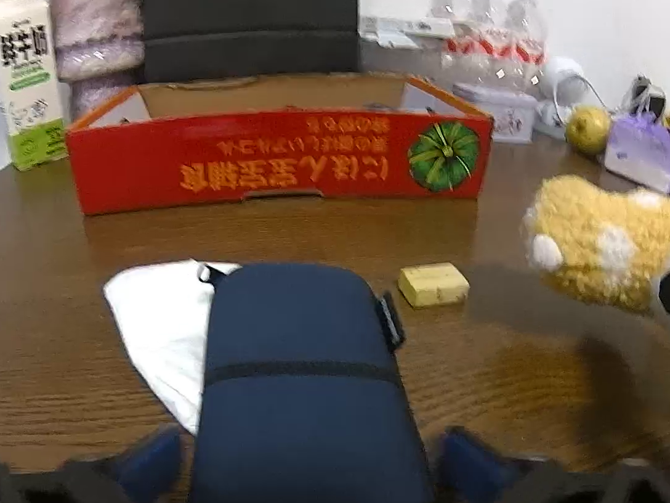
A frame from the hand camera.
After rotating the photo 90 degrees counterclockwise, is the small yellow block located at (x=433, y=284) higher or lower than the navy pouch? higher
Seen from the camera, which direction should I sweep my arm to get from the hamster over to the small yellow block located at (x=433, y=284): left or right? left
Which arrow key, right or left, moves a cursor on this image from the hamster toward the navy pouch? left
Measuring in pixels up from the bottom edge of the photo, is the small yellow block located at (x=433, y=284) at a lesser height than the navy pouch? no
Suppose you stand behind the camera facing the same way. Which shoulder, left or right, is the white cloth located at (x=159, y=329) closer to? left
